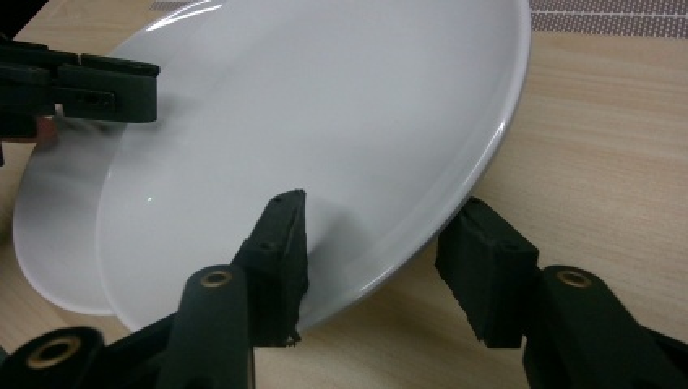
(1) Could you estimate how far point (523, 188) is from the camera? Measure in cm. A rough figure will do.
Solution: 14
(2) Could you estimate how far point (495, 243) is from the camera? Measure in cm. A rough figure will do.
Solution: 7
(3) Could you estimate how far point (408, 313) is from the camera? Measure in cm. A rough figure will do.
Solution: 13
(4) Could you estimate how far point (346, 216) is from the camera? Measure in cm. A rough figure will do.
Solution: 10
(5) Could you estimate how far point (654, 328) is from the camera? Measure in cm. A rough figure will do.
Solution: 11
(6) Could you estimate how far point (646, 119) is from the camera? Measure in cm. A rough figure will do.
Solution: 14
